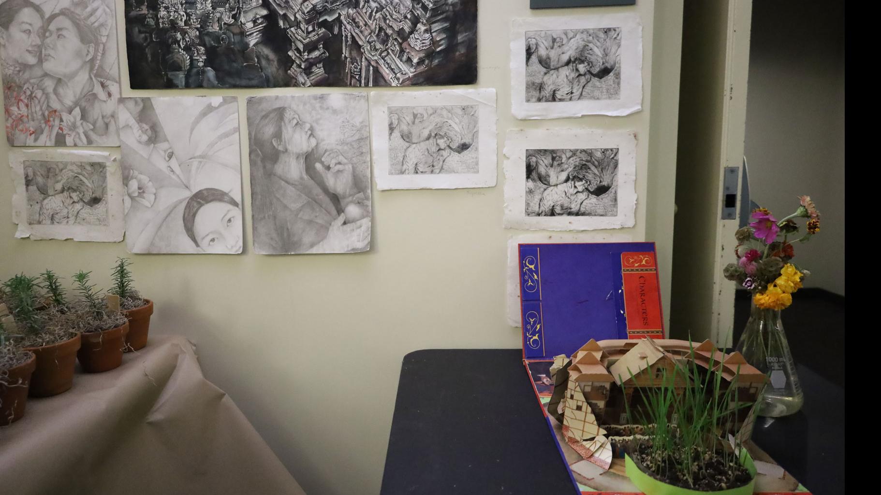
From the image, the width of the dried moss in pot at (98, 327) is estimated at 3.5 inches.
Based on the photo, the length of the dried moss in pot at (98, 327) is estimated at 7.0 inches.
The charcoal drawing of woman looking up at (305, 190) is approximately 10.3 inches in width.
